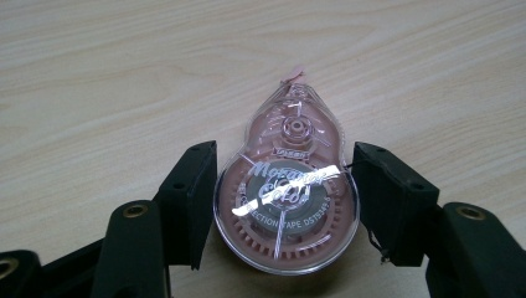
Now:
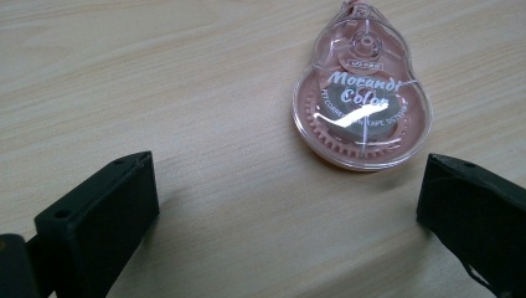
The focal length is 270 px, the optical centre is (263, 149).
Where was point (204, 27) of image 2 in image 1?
[155, 104]
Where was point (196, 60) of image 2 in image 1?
[142, 140]
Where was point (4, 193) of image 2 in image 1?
out of view
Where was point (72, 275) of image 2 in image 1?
on the gripper
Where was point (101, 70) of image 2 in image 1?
[50, 151]
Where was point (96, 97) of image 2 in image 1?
[40, 182]
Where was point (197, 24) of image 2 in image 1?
[149, 99]
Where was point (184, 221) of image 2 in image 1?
out of view
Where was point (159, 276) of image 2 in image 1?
out of view
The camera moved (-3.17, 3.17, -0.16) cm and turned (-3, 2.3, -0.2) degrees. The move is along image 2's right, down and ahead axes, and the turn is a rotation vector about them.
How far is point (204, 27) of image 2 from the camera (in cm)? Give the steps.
Same point in image 1: (155, 104)
Lens distortion: small
Without the rotation = (155, 104) rotated by (3, -2.3, 0.2) degrees = (141, 88)
Shift in x = 141 - 204 = -63 px
Pixels from centre = 141 - 263 = -122 px
Depth = (focal length * move right - pixels from centre * move ahead) / shift = (270 * (-3.17) - (-122) * (-0.16)) / (-63) = (-855.9 - 19.52) / (-63) = -875.42 / (-63) = 13.9 cm
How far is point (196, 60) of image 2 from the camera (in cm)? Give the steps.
Same point in image 1: (142, 140)
Lens distortion: small
Without the rotation = (142, 140) rotated by (3, -2.3, 0.2) degrees = (128, 125)
Shift in x = 128 - 196 = -68 px
Pixels from centre = 128 - 263 = -135 px
Depth = (focal length * move right - pixels from centre * move ahead) / shift = (270 * (-3.17) - (-135) * (-0.16)) / (-68) = (-855.9 - 21.6) / (-68) = -877.5 / (-68) = 12.9 cm
